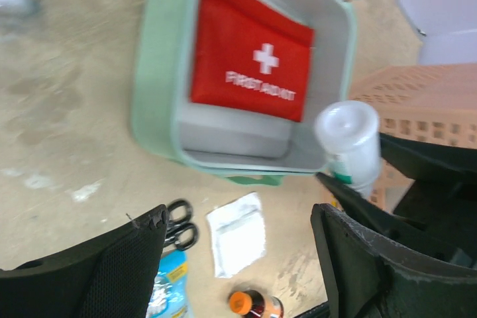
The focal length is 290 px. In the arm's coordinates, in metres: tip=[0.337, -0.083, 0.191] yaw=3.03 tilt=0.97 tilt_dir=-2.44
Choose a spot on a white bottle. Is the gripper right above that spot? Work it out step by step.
White bottle: at (346, 122)
Where the gripper would land: (118, 161)
Offset right in the image: about 0.100 m
Offset up in the image: about 0.042 m
Image right, in the arm's axes = (cos(yaw), sin(yaw)) = (cos(3.03), sin(3.03)) = (-0.994, 0.111)
Image up, in the arm's axes = (-sin(yaw), cos(yaw)) = (-0.111, -0.994)
Move = offset right * image right + offset up * image up = 0.100 * (-0.994, 0.111) + 0.042 * (-0.111, -0.994) = (-0.104, -0.031) m
Goal = tip + move = (0.337, -0.083) + (-0.104, -0.031) = (0.233, -0.114) m
Distance to move = sqrt((-0.104)^2 + (-0.031)^2) = 0.109 m
Lined up (within 0.02 m)? 0.109 >= 0.02, so no
